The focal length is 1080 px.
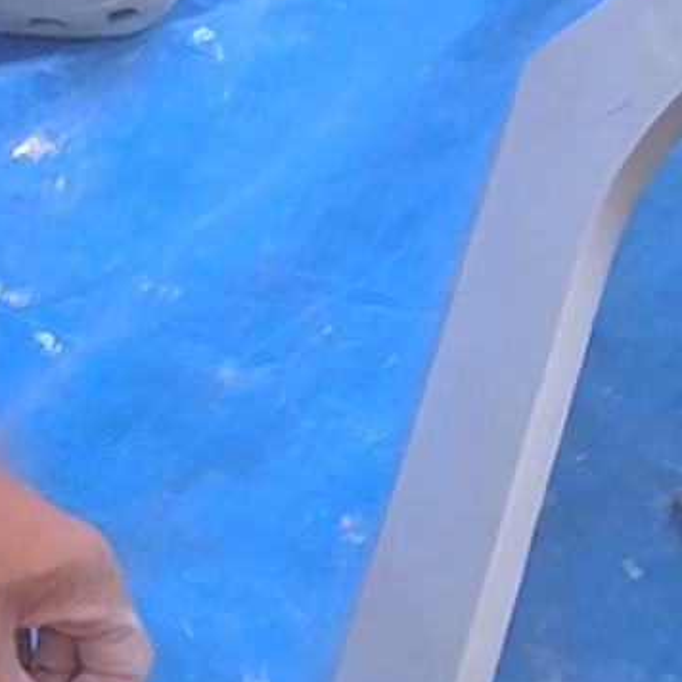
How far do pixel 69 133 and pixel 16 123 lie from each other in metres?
0.03

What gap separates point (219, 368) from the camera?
0.54 m

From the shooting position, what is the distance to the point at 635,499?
56.8cm

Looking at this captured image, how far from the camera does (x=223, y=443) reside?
537mm

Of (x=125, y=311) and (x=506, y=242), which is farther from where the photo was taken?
(x=506, y=242)

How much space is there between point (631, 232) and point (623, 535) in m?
0.16

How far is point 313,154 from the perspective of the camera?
0.56 metres

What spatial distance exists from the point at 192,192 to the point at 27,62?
11.4cm

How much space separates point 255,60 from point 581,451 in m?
0.27

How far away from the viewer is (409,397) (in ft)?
1.86

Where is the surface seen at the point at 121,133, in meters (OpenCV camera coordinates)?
(-0.119, -0.113, 0.577)

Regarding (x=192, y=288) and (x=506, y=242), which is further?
(x=506, y=242)

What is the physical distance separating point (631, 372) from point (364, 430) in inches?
5.64

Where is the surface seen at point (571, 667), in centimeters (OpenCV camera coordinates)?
(11.3, 16.1, 54.9)

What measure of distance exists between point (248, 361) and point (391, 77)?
0.17 meters

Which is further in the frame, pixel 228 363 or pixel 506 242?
pixel 506 242

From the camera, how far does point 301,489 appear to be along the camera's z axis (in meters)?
0.55

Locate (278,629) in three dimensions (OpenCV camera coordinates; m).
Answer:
(-0.031, 0.141, 0.534)

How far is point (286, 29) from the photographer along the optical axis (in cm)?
60.3

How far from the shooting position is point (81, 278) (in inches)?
21.97

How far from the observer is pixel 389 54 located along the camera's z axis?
596mm
